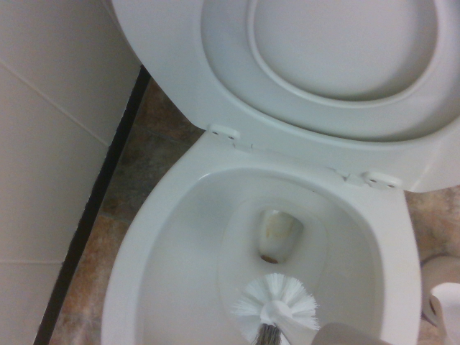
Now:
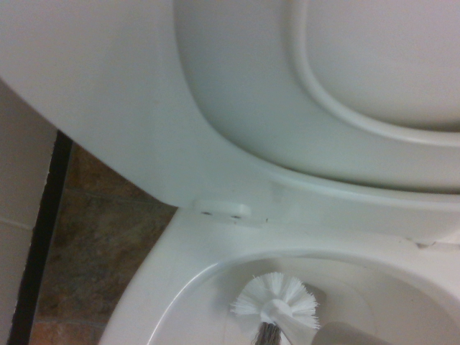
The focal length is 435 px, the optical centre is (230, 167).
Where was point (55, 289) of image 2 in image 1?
[117, 193]
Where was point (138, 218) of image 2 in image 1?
[181, 156]
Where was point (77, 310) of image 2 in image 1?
[129, 212]
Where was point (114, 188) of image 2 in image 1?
[168, 131]
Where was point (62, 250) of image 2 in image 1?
[125, 168]
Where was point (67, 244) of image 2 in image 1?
[129, 164]
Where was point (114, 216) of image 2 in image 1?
[165, 151]
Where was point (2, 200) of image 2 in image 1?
[96, 121]
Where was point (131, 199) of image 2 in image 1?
[179, 141]
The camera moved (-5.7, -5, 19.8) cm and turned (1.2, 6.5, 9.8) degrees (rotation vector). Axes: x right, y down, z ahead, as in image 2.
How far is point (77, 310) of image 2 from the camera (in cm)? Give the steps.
Same point in image 1: (129, 212)
Lens distortion: small
With the camera's turn undone = (129, 212) rotated by (-1.2, -6.5, -9.8) degrees = (86, 244)
Parallax in y = 244 - 310 = -66 px
Pixels from centre = 244 - 167 = 77 px
Depth = (focal length * move down - pixels from centre * move ahead) / parallax = (435 * (-5) - 77 * 19.8) / (-66) = (-2175 - 1524.6) / (-66) = -3699.6 / (-66) = 56.1 cm
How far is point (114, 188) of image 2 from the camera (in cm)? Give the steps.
Same point in image 1: (168, 131)
Lens distortion: small
With the camera's turn undone = (168, 131) rotated by (-1.2, -6.5, -9.8) degrees = (112, 155)
Parallax in y = 155 - 188 = -33 px
Pixels from centre = 155 - 167 = -12 px
Depth = (focal length * move down - pixels from centre * move ahead) / parallax = (435 * (-5) - (-12) * 19.8) / (-33) = (-2175 - (-237.6)) / (-33) = -1937.4 / (-33) = 58.7 cm
